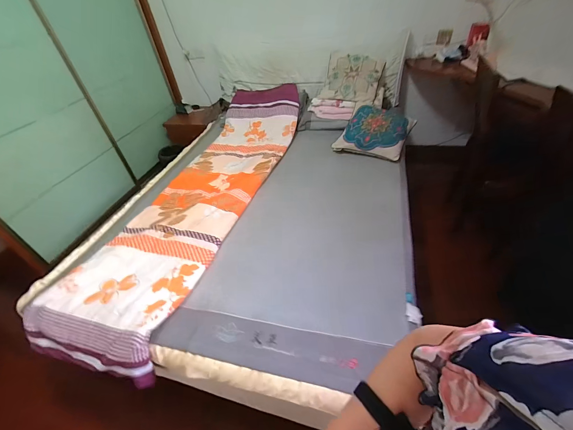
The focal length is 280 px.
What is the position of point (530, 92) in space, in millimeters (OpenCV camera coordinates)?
(1071, -539, 1223)

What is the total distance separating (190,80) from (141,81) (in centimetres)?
39.2

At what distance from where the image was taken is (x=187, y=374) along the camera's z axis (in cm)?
86.0

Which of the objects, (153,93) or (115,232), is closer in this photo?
(115,232)

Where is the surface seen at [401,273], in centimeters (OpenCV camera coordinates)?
(41.4, 21.2, 100.6)

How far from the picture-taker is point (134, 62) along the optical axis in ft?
7.31

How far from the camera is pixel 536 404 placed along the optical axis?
0.14 metres

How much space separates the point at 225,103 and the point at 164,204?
3.921 feet

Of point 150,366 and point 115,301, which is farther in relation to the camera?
point 115,301

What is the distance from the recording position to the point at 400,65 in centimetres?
190.0

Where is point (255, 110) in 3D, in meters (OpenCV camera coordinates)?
(-0.232, -0.774, 2.068)

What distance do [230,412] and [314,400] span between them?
63.1 cm

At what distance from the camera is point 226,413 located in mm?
1211

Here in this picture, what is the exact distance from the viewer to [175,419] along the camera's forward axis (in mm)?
1219

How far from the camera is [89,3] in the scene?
193.7 centimetres

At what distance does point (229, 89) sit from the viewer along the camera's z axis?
89.55 inches

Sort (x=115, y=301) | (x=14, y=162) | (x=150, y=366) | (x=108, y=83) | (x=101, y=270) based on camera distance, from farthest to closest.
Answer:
(x=108, y=83), (x=14, y=162), (x=101, y=270), (x=115, y=301), (x=150, y=366)

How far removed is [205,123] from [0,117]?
1.21m

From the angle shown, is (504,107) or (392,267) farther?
(504,107)

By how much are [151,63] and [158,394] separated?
2.36 metres

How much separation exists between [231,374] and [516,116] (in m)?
1.54

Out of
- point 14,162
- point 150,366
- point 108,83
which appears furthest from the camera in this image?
point 108,83

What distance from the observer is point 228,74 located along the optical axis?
2232mm
